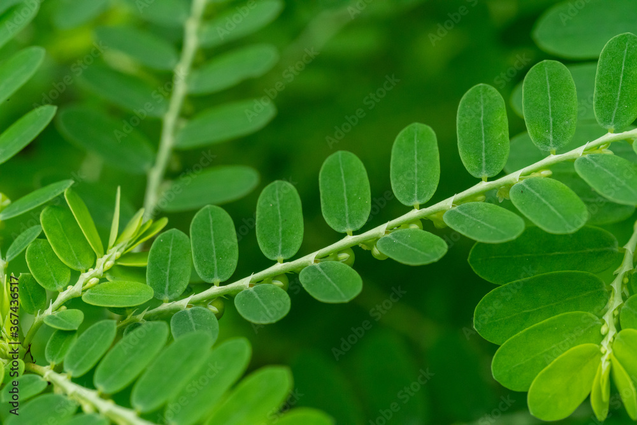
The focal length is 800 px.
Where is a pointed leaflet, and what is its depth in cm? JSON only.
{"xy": [544, 255], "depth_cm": 8.6}
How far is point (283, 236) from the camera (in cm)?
8.6
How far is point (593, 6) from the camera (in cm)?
10.2
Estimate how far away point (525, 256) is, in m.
0.086
